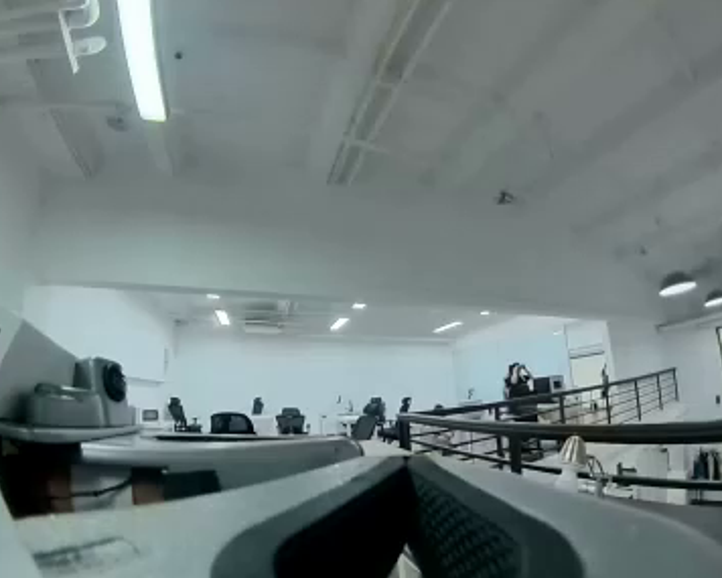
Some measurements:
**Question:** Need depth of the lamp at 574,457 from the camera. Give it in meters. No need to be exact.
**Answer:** 0.5

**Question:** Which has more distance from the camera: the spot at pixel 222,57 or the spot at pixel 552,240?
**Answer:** spot at pixel 552,240

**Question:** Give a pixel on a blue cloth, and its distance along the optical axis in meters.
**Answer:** blue cloth not visible

